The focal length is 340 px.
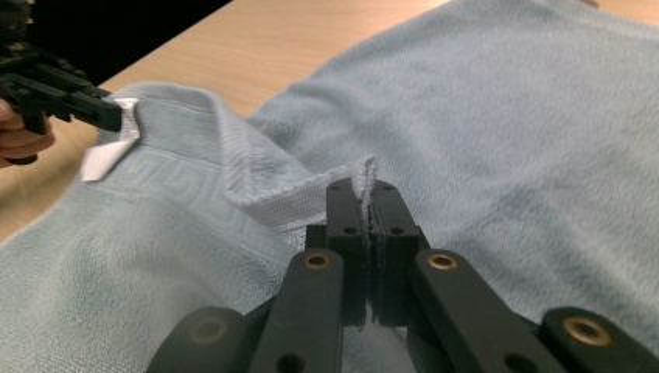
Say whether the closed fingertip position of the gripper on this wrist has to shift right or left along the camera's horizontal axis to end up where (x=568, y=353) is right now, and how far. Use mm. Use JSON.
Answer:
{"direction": "right", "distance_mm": 28}

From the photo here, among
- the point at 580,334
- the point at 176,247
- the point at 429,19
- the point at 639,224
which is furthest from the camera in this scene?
the point at 429,19

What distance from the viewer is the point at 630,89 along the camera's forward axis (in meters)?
0.227

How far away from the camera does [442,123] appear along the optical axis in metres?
0.253

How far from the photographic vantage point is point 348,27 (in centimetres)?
40.7

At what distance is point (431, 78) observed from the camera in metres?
0.296

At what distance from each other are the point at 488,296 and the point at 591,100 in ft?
0.790

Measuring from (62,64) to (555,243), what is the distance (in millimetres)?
412

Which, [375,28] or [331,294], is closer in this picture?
[331,294]

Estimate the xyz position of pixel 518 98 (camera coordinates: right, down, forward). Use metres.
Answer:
(0.141, -0.065, 0.249)

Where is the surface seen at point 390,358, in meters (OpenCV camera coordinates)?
(0.030, 0.082, 0.161)

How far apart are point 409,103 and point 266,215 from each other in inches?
6.60

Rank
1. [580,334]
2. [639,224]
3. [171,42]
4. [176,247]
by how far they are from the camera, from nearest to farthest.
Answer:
1. [580,334]
2. [639,224]
3. [176,247]
4. [171,42]

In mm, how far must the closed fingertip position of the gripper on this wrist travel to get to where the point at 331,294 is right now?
54

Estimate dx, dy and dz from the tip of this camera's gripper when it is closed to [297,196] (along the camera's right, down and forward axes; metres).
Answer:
(-0.024, -0.001, 0.056)

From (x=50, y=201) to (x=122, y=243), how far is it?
168 millimetres

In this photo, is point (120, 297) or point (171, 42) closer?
point (120, 297)

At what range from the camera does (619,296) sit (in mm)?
139

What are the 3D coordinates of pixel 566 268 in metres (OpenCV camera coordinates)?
(0.115, 0.040, 0.162)

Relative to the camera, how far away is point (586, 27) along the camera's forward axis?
28.3 cm

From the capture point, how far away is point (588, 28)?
0.922ft

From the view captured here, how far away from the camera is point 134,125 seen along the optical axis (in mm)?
305

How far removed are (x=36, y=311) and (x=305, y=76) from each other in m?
0.293

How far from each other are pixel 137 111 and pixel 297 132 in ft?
0.492

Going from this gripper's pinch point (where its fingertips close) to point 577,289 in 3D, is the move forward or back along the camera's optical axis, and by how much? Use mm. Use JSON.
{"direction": "forward", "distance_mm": 41}

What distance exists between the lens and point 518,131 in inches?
8.98

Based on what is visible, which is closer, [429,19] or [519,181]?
[519,181]
